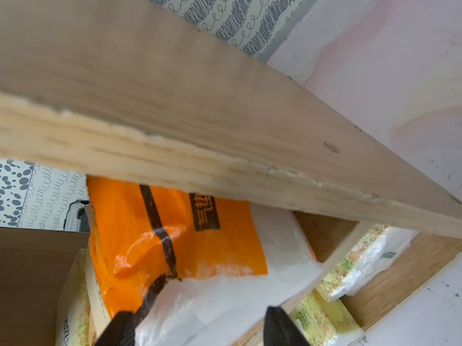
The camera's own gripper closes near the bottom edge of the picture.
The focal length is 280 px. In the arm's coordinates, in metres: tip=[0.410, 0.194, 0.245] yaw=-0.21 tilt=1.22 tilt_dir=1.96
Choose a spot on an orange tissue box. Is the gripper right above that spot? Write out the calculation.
Orange tissue box: at (163, 240)
Spot straight below the gripper: (199, 323)
Gap right in the image ≈ -0.009 m
Gap up in the image ≈ 0.027 m
Image right, in the arm's axes = (cos(yaw), sin(yaw)) = (cos(-0.21), sin(-0.21)) = (0.978, -0.208)
Image up, in the arm's axes = (-sin(yaw), cos(yaw)) = (0.208, 0.978)
Move = gap right × image right + gap up × image up = -0.009 × (0.978, -0.208) + 0.027 × (0.208, 0.978) = (-0.003, 0.028) m
Target = tip + move = (0.410, 0.194) + (-0.003, 0.028) = (0.407, 0.222) m
Distance to move = √((-0.003)² + 0.028²) = 0.028 m
Lined up (within 0.02 m)? 0.028 ≥ 0.02, so no
